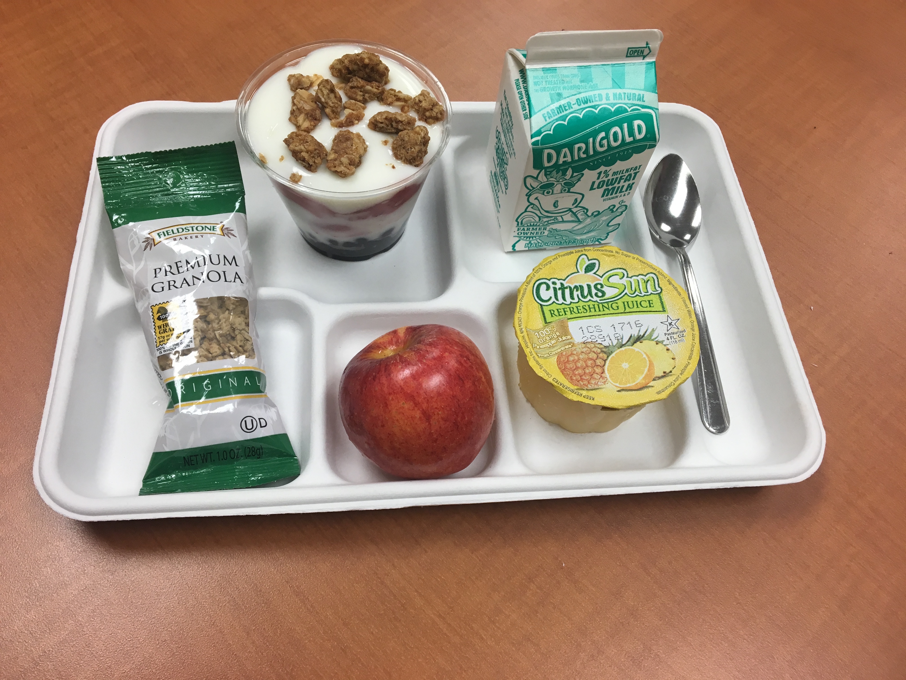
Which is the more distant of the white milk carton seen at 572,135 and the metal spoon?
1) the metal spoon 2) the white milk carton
1)
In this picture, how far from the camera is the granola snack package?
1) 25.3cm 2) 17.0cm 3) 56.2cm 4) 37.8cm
1)
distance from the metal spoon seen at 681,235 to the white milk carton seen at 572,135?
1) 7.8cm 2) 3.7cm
1)
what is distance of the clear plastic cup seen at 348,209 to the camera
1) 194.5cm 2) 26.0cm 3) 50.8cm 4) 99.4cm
2)
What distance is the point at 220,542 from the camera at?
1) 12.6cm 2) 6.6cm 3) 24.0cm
3)
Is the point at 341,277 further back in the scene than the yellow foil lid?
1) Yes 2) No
1)
